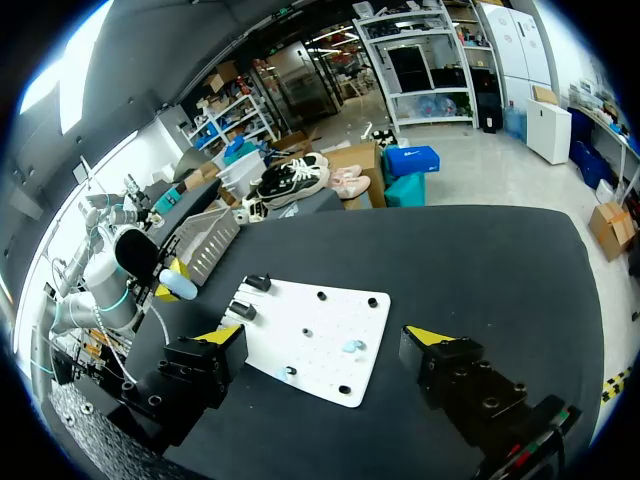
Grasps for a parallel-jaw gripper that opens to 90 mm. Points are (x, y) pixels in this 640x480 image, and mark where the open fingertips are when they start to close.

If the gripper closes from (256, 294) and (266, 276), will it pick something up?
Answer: Yes

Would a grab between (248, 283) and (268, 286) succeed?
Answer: No

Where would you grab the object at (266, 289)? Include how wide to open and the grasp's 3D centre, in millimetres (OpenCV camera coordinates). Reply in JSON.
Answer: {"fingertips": [[254, 301], [268, 270]], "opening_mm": 69, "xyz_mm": [-117, 64, 378]}

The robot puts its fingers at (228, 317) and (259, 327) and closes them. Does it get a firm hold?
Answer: No

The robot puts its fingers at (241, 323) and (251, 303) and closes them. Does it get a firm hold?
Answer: Yes

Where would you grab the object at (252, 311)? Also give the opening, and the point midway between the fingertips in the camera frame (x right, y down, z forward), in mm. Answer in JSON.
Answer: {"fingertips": [[239, 327], [250, 299]], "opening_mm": 59, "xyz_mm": [-142, 111, 349]}

